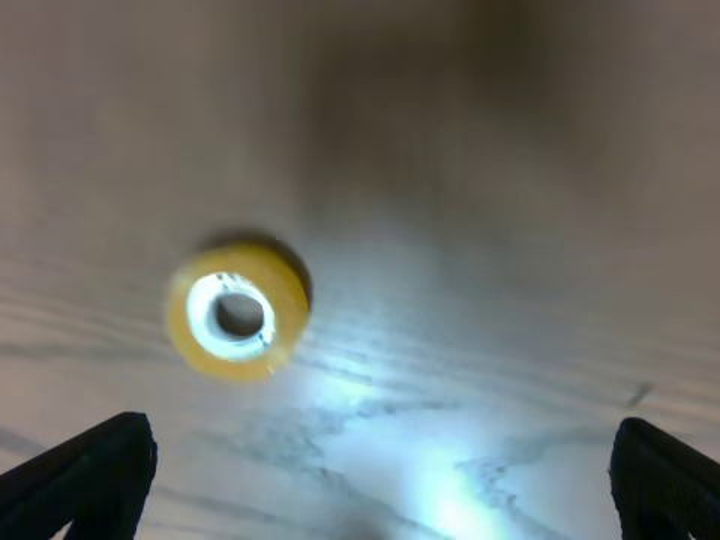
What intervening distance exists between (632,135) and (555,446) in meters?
0.136

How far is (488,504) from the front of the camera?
22.0cm

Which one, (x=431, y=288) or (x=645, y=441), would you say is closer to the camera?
(x=645, y=441)

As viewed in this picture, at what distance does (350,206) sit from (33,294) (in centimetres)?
15.3

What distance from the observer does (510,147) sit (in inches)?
7.71

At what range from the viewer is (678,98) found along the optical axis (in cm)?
18.6

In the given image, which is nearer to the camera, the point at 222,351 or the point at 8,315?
the point at 222,351

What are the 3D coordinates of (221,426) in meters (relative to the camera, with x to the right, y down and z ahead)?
(-0.064, 0.073, 0.228)

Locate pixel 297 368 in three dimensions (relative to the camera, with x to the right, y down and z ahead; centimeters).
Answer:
(-2.8, 4.4, 21.9)

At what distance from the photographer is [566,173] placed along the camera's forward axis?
19.5cm

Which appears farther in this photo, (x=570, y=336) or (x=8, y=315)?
(x=8, y=315)

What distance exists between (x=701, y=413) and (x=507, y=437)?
8.3 cm

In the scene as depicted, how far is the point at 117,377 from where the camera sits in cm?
22.9

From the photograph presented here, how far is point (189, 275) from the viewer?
0.680 ft

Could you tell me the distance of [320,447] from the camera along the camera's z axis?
224 millimetres

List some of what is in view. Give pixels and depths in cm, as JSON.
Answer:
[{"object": "yellow tape roll", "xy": [239, 312], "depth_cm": 21.8}]

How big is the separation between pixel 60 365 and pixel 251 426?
0.311 feet

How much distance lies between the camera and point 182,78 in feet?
0.673
